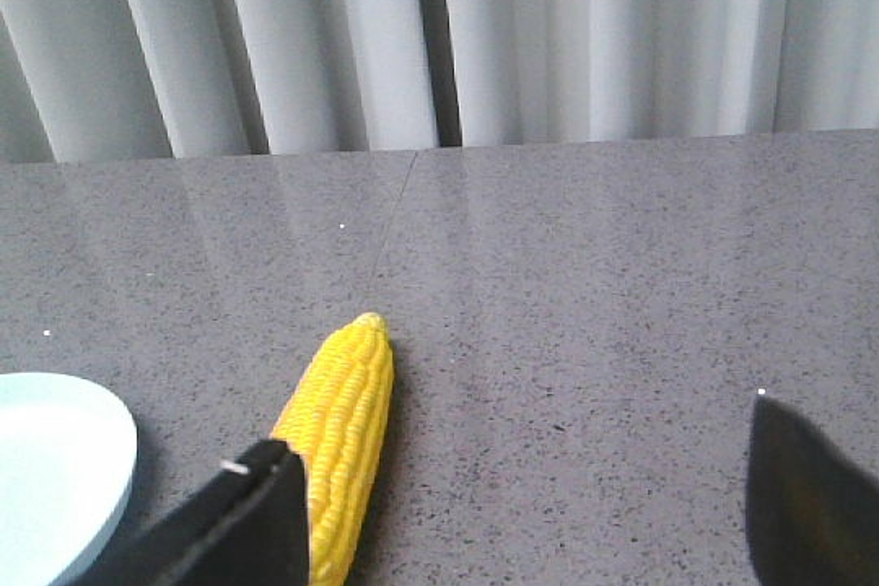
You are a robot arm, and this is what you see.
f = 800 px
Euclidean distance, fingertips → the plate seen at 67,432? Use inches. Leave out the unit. 14.9
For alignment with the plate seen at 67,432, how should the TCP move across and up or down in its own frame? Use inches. left: 9.2, down: 5.9
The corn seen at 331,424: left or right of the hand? left
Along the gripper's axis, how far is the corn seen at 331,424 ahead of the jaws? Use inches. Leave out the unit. 8.0
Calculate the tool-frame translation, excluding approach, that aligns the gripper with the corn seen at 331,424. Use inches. left: 3.3, down: 4.4
